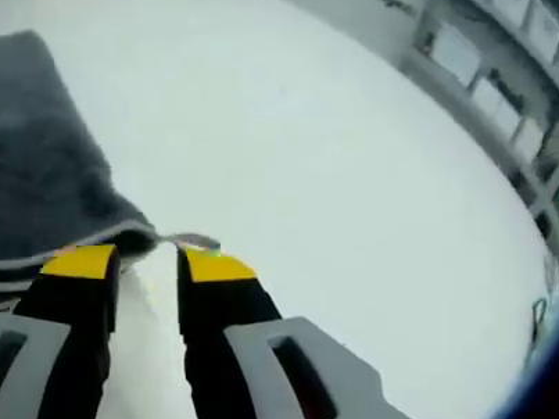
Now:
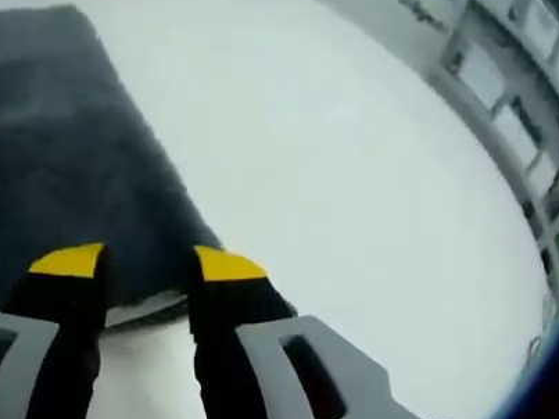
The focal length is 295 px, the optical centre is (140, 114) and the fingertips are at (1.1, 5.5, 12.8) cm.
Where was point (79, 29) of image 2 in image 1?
[37, 53]
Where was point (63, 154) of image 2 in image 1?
[16, 158]
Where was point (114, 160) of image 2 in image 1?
[58, 162]
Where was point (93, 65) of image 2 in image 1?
[47, 85]
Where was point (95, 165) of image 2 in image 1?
[41, 166]
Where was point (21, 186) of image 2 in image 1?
out of view
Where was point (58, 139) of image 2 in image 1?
[13, 146]
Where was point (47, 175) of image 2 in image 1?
[7, 176]
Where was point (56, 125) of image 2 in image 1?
[10, 134]
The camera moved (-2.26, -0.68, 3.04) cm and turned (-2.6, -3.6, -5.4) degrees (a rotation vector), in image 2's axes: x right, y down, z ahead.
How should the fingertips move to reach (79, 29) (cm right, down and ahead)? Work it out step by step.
Same point in image 1: (37, 53)
Lens distortion: too large to triangulate
Depth ≈ 29.4 cm
Right of the camera ≈ -6.3 cm
Down from the camera ≈ -8.8 cm
Offset = (right, down, depth) - fingertips = (-6.3, -8.8, 29.4) - (1.1, 5.5, 12.8) = (-7.4, -14.3, 16.6) cm
Between the fingers? no
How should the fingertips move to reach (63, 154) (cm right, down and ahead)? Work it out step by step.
Same point in image 1: (16, 158)
Lens distortion: too large to triangulate
Depth ≈ 16.1 cm
Right of the camera ≈ -4.3 cm
Down from the camera ≈ 2.3 cm
Offset = (right, down, depth) - fingertips = (-4.3, 2.3, 16.1) - (1.1, 5.5, 12.8) = (-5.4, -3.2, 3.3) cm
Between the fingers? no
